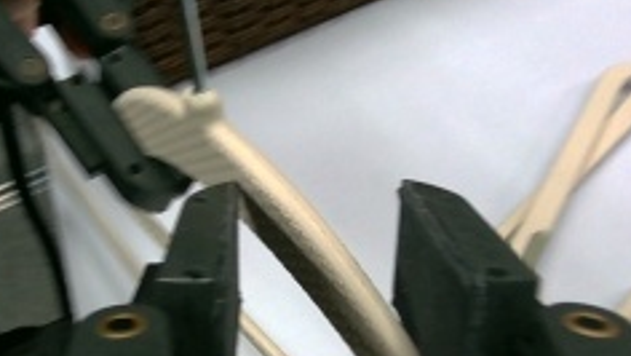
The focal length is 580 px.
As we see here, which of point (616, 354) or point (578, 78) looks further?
point (578, 78)

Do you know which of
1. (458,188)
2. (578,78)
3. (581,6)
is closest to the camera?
(458,188)

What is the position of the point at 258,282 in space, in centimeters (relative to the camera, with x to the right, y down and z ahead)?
(-2.7, 4.9, 26.9)

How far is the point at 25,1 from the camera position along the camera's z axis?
163mm

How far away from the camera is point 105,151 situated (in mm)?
139

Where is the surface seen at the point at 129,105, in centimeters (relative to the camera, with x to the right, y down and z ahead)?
(-4.6, -1.8, 13.9)

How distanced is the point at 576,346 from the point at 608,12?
0.366 m

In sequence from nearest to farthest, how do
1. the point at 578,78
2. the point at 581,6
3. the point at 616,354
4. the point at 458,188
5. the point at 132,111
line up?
1. the point at 616,354
2. the point at 132,111
3. the point at 458,188
4. the point at 578,78
5. the point at 581,6

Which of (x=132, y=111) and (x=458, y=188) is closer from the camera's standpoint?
(x=132, y=111)

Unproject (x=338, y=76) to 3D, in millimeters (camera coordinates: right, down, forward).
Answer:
(14, -64, 374)

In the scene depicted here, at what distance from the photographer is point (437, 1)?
418 mm

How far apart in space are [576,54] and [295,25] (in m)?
0.176

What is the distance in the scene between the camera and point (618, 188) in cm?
27.9

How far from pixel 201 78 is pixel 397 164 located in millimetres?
152

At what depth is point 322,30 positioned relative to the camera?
0.413m

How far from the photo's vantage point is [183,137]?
12.7cm

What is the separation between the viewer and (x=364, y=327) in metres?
0.093

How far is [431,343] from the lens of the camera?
0.087 metres

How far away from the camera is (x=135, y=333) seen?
0.065 meters

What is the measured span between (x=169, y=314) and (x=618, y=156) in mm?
277

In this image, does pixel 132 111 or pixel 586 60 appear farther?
pixel 586 60

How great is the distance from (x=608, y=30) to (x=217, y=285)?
361 millimetres

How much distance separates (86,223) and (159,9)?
0.139 m
